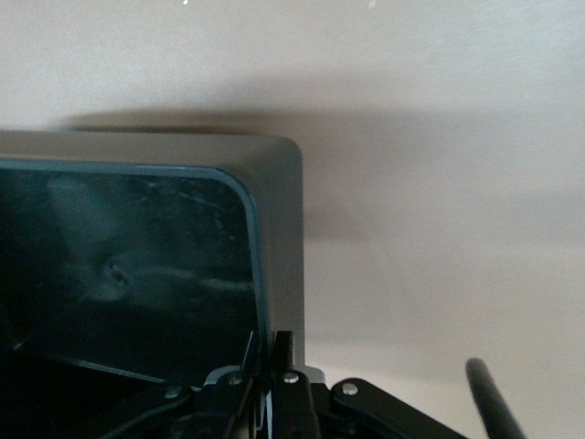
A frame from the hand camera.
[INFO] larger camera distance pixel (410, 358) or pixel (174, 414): Pixel (410, 358)
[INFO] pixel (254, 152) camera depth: 16 cm
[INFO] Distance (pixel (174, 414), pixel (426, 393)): 32 cm
